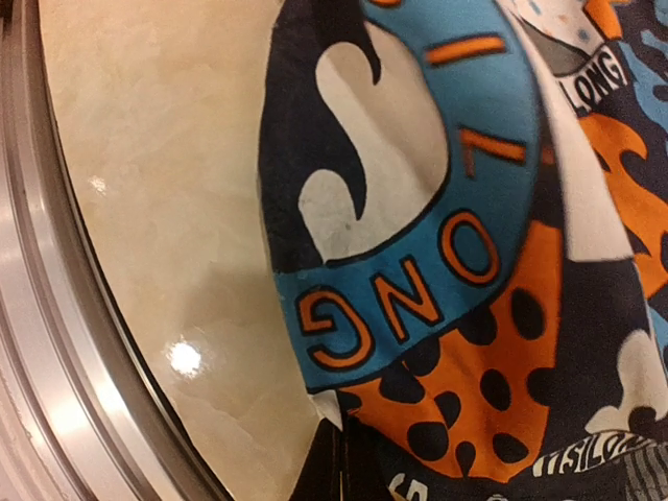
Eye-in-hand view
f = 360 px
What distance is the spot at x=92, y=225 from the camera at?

101 mm

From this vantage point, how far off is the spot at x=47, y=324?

96 mm

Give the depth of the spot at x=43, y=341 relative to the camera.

95 mm

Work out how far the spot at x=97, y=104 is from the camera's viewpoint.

107 mm

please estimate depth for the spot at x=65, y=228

101 mm

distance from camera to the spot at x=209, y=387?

96 mm

